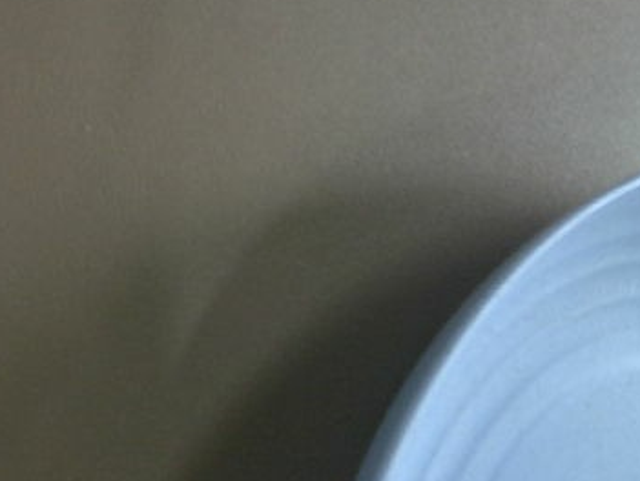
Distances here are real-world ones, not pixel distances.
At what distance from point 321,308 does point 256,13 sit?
6.1 cm

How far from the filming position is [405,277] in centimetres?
18.7

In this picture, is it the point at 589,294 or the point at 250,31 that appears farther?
the point at 589,294

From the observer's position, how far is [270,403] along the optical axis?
0.569 feet

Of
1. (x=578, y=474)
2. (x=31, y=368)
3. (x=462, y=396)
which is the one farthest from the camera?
(x=578, y=474)

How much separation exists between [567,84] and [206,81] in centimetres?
8.9

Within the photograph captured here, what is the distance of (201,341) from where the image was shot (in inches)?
6.52

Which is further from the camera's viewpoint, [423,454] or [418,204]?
[418,204]

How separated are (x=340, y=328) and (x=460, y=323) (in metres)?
0.03

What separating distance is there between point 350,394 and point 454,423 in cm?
2.3

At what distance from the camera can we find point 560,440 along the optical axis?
0.19m

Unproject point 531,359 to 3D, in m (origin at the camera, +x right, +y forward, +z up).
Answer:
(0.045, 0.183, -0.025)

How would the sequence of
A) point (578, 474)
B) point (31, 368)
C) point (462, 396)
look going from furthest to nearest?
point (578, 474) → point (462, 396) → point (31, 368)

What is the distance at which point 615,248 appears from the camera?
7.31 inches

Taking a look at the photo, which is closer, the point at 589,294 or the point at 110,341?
the point at 110,341

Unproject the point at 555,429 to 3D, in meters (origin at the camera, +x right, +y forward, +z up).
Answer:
(0.052, 0.191, -0.042)

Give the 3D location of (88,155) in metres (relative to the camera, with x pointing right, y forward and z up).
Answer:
(-0.042, 0.154, 0.016)

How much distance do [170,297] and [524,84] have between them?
95 millimetres

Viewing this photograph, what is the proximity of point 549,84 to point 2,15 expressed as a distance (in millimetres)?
121

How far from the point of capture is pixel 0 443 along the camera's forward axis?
0.15 metres

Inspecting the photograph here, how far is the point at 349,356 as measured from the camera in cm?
18.2

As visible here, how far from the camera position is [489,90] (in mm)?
195

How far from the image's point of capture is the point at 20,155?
0.15 meters
